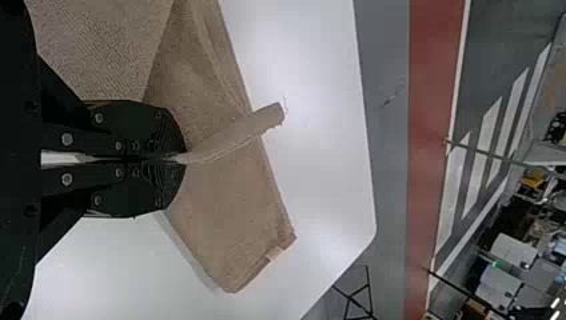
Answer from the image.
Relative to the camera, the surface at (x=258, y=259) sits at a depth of 0.48 metres.
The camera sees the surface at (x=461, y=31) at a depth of 2.50 metres.
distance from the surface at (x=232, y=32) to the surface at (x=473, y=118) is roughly 3.97 metres
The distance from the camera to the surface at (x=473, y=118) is 3.50 metres.
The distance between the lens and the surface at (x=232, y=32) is 0.34 metres.
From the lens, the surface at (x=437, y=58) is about 2.38 metres away.
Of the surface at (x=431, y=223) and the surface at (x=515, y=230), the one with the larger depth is the surface at (x=515, y=230).
